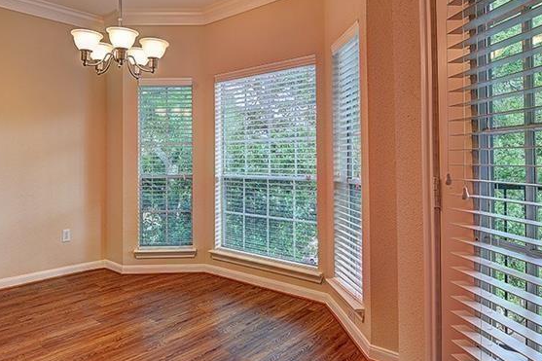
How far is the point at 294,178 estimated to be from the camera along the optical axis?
11.8 ft

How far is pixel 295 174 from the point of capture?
11.8 feet

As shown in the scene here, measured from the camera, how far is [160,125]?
416 cm

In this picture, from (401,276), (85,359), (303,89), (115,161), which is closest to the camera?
(401,276)

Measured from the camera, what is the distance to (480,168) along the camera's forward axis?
1.36 meters

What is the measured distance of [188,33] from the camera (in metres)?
4.09

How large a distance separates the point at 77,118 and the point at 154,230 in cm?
148

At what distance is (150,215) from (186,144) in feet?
2.83

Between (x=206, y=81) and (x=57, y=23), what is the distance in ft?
5.50

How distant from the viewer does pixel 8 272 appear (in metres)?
3.61

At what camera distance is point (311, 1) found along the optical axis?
3366 millimetres

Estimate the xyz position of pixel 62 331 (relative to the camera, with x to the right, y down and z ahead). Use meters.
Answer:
(-1.51, 1.07, 2.76)

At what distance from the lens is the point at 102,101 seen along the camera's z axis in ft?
14.1

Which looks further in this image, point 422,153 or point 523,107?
point 422,153

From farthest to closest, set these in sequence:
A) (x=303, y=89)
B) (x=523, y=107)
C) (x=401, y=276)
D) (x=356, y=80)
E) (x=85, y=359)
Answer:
(x=303, y=89) → (x=356, y=80) → (x=85, y=359) → (x=401, y=276) → (x=523, y=107)

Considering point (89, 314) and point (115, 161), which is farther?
point (115, 161)

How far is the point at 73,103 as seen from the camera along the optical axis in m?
4.02

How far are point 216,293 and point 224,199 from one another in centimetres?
95

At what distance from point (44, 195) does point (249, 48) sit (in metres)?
2.56

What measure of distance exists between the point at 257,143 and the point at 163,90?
1.22m

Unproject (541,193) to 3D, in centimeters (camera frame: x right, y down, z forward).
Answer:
(73, 3, 118)

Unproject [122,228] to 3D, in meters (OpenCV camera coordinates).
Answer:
(-1.64, 0.51, 4.19)

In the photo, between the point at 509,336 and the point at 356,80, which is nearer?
the point at 509,336
